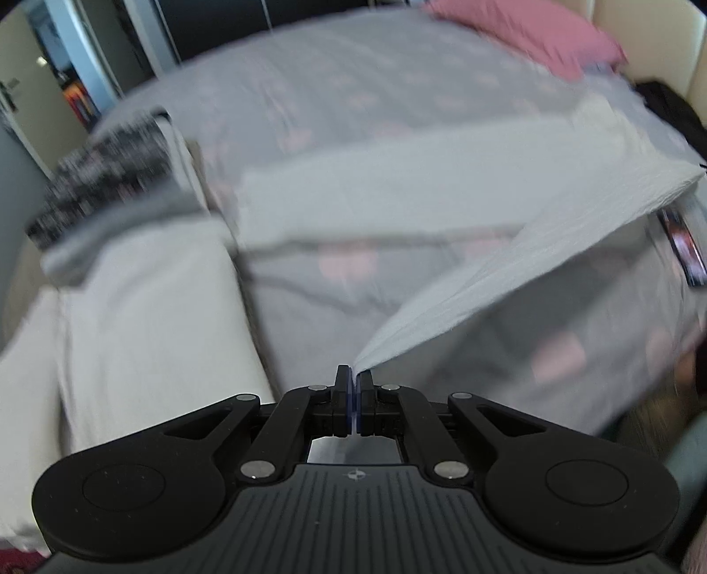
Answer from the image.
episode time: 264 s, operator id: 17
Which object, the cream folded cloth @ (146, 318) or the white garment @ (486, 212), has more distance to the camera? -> The white garment
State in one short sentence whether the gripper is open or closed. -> The gripper is closed.
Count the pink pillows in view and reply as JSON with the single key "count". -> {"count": 1}
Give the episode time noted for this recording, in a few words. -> 264 s
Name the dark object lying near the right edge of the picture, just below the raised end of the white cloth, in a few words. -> A mobile phone
